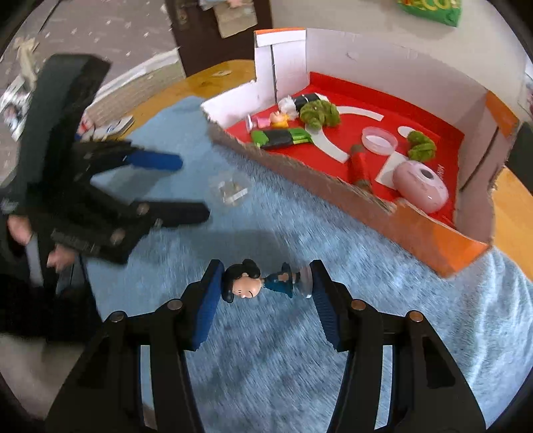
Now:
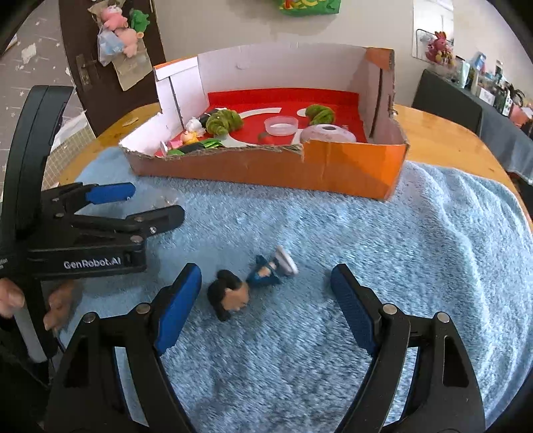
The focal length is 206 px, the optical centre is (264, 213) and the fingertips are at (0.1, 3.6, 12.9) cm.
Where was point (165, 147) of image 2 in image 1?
[250, 122]
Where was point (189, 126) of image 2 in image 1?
[282, 105]
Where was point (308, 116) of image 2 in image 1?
[409, 141]
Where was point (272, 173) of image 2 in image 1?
[352, 205]
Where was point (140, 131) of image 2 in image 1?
[226, 96]
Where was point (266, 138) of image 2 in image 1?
[359, 153]
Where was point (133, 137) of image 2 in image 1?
[217, 101]
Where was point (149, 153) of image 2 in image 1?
[230, 126]
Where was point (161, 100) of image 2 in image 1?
[258, 68]
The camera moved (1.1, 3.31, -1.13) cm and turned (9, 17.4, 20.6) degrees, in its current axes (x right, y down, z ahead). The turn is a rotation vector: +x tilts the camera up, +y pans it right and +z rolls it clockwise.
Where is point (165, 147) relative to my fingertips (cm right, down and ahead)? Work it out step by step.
In image 1: (250, 122)
Lens distortion: too large to triangulate
Estimated depth ≈ 20.1 cm
Right of the camera ≈ -11.0 cm
Down from the camera ≈ -7.4 cm
Offset = (right, down, depth) - fingertips = (-11.0, -7.4, 20.1) - (0.1, 3.6, 12.9) = (-11.1, -11.0, 7.2) cm
Between the fingers? no
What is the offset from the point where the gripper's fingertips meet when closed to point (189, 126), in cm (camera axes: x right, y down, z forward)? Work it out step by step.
In image 1: (282, 105)
Lens distortion: noticeable, but triangulation still works here
With the camera's turn undone = (282, 105) rotated by (-9, -17.4, -20.6) degrees = (188, 151)
Shift in y = 151 - 126 = 25 px
Pixels from centre = 151 - 213 = -62 px
Depth = (focal length × move down - pixels from centre × move ahead) / shift = (206 × 3.31 - (-62) × (-1.13)) / 25 = (681.86 - 70.06) / 25 = 611.8 / 25 = 24.5 cm
Right of the camera ≈ -10.1 cm
Down from the camera ≈ -11.6 cm
Offset = (right, down, depth) - fingertips = (-10.1, -11.6, 24.5) - (0.1, 3.6, 12.9) = (-10.2, -15.2, 11.6) cm
Between the fingers? no
